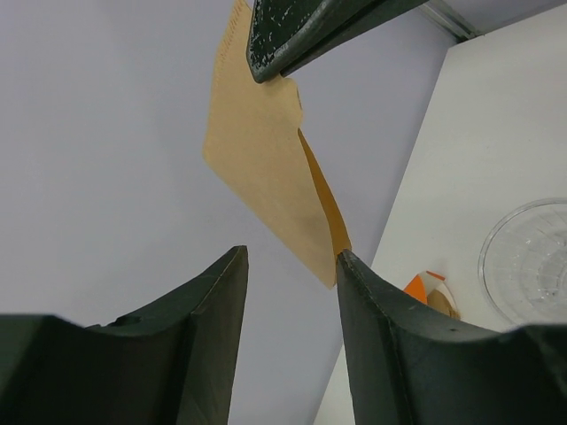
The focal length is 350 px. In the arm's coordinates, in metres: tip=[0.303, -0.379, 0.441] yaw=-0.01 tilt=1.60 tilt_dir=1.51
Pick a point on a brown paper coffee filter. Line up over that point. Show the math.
Brown paper coffee filter: pixel (257, 150)
Where the gripper would land: right of the picture
Gap right in the picture ≈ 0.016 m (as if seen from straight overhead; perspective puts the point's pixel left of the landing spot)
Gap up in the picture ≈ 0.039 m
Picture right, in the arm's axes = (cos(yaw), sin(yaw)) = (cos(-0.01), sin(-0.01)) = (1.000, -0.010)
Picture up, in the arm's axes = (-sin(yaw), cos(yaw)) = (0.010, 1.000)
Move = gap right × picture right + gap up × picture up = 0.016 × (1.000, -0.010) + 0.039 × (0.010, 1.000) = (0.016, 0.039) m
New position = tip + move = (0.303, -0.379) + (0.016, 0.039) = (0.319, -0.340) m
Distance to move = √(0.016² + 0.039²) = 0.042 m
Lined up before the move (within 0.02 m)? 0.042 ≥ 0.02, so no
